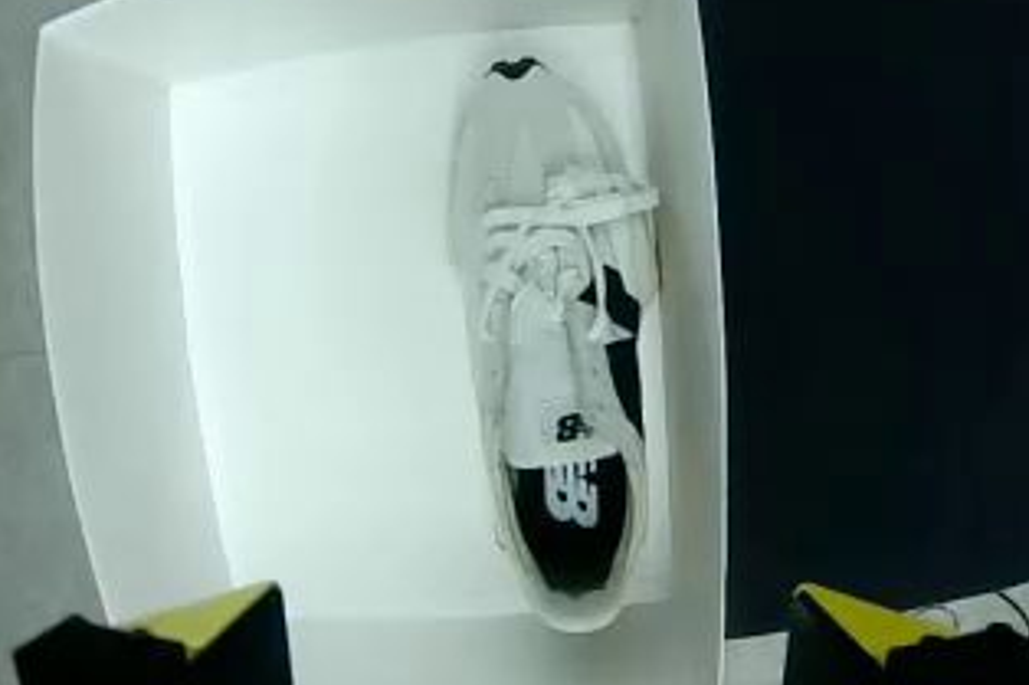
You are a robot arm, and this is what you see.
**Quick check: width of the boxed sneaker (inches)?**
3.3 in

